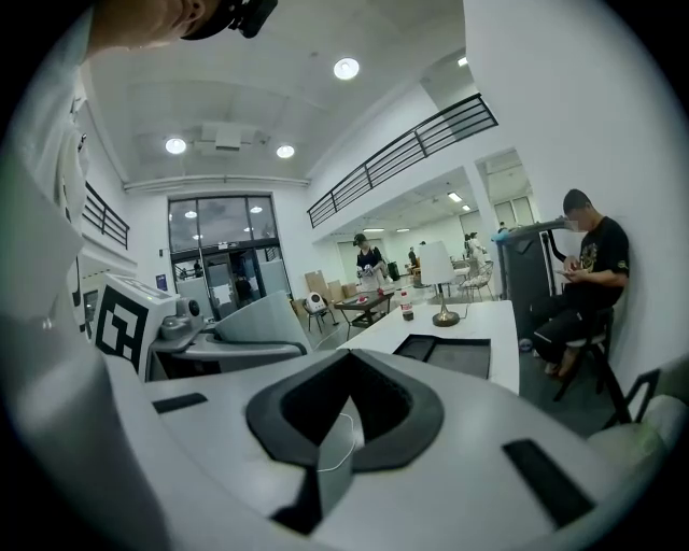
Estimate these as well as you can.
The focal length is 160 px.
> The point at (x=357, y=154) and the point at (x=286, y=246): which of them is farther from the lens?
The point at (x=286, y=246).
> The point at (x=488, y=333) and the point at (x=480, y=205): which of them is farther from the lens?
The point at (x=480, y=205).
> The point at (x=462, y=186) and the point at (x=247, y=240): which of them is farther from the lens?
The point at (x=247, y=240).
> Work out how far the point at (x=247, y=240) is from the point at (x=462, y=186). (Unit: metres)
approx 6.5m
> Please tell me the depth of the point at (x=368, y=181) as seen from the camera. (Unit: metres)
The point at (x=368, y=181) sits about 3.7m away.
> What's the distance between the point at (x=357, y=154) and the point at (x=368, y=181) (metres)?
My estimate is 0.9m.
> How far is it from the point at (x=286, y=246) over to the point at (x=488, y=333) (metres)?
That's roughly 5.6m.
